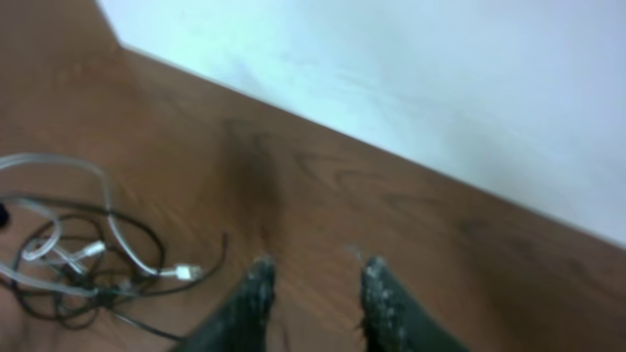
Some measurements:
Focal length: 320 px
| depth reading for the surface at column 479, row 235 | 0.534 m |
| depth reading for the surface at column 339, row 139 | 0.679 m |
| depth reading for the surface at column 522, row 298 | 0.469 m |
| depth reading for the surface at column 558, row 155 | 0.470 m |
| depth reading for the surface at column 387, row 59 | 0.508 m |
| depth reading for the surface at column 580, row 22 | 0.349 m |
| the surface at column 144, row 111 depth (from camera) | 0.764 m |
